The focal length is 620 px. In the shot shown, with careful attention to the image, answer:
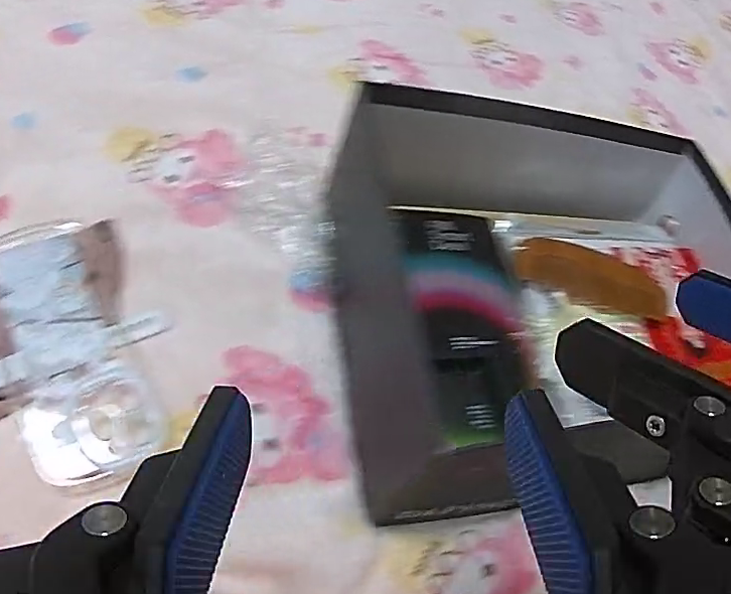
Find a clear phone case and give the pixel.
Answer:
(75,334)

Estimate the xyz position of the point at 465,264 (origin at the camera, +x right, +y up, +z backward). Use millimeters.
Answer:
(64, 21, -393)

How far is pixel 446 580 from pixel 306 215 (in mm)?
248

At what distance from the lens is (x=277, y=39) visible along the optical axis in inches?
19.96

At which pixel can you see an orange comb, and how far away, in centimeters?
(588, 274), 40.9 centimeters

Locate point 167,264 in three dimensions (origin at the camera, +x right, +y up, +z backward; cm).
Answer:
(-12.1, 1.9, -36.6)

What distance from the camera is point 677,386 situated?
0.12m

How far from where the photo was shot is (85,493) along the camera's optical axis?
0.910ft

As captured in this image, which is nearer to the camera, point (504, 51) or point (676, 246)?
point (676, 246)

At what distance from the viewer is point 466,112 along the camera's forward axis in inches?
15.68

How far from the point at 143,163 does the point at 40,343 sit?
15.1 cm

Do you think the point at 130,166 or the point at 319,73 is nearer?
the point at 130,166

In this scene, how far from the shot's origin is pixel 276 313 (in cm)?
37.2

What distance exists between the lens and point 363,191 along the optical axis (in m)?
0.35

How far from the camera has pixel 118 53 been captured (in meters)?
0.45

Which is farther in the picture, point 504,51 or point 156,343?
point 504,51

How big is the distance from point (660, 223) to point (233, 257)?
0.37 metres

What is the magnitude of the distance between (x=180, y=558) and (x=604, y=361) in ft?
0.35

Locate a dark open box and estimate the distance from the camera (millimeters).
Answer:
(377, 314), 317 millimeters

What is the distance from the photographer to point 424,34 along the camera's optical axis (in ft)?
1.92
